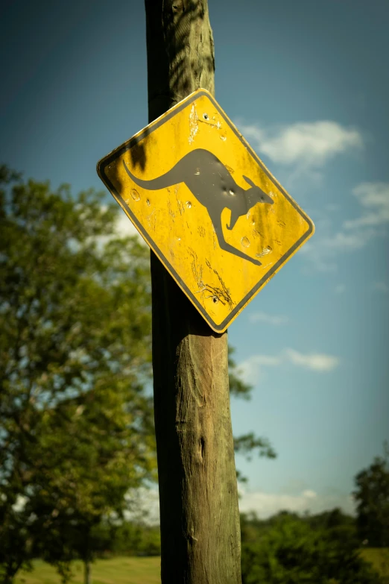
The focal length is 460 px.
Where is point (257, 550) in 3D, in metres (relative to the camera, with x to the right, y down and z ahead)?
(1.06, 4.36, 7.80)

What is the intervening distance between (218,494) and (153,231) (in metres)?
1.08

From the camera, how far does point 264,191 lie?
225cm

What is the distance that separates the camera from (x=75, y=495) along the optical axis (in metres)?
11.9

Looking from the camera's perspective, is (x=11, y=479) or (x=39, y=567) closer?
(x=11, y=479)

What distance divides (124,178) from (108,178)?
0.21ft

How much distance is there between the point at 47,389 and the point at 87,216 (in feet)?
19.3

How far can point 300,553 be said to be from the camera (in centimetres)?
777

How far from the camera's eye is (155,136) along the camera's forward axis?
2055 millimetres

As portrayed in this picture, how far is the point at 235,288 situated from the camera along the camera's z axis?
2.07 m

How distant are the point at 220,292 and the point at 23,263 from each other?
42.9 feet

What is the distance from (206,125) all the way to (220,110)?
5.6 inches

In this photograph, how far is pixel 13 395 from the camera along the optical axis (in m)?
13.1

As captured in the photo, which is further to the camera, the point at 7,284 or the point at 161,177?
the point at 7,284

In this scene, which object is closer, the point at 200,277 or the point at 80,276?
the point at 200,277

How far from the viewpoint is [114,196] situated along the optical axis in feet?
6.42

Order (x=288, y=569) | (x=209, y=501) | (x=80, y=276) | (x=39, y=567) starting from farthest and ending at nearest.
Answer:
(x=39, y=567)
(x=80, y=276)
(x=288, y=569)
(x=209, y=501)

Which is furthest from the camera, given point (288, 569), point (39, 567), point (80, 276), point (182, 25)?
point (39, 567)

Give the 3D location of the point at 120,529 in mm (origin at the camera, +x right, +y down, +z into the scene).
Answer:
(-2244, 7171, 13992)

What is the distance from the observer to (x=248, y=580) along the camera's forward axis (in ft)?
23.4

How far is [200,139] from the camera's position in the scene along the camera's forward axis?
85.2 inches

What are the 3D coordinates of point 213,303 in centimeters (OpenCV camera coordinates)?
(8, 5, 198)

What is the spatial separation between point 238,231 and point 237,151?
1.40ft
